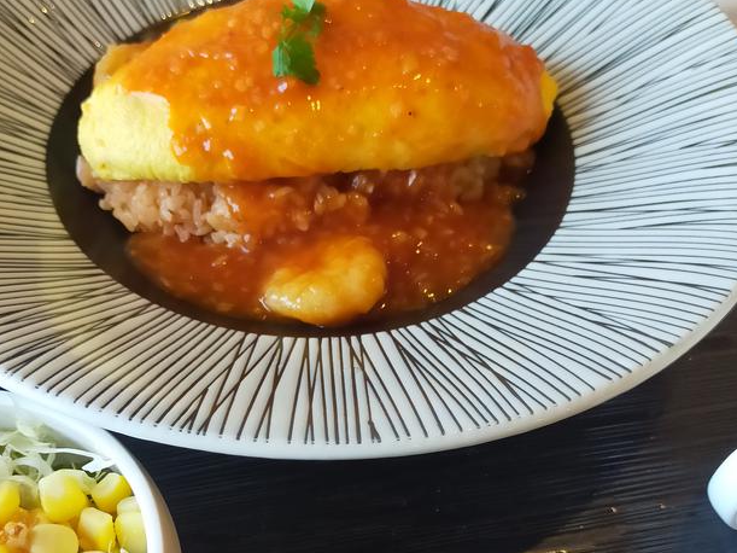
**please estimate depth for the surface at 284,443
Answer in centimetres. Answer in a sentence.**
The camera sees the surface at 284,443 at a depth of 30.9 cm.

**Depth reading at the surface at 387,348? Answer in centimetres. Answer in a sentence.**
The surface at 387,348 lies at roughly 34.3 cm from the camera.

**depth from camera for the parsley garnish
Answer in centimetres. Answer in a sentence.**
The z-distance from the camera to the parsley garnish is 37.9 cm.

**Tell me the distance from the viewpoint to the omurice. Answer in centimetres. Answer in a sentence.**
The z-distance from the camera to the omurice is 38.3 cm.

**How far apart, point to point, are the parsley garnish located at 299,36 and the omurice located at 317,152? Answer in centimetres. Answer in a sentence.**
Between the parsley garnish located at 299,36 and the omurice located at 317,152, the distance is 3.2 cm.

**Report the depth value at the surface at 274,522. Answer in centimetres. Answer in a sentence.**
The surface at 274,522 is at a depth of 33.4 cm.

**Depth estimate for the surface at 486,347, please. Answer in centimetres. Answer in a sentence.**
The surface at 486,347 sits 33.9 cm from the camera.

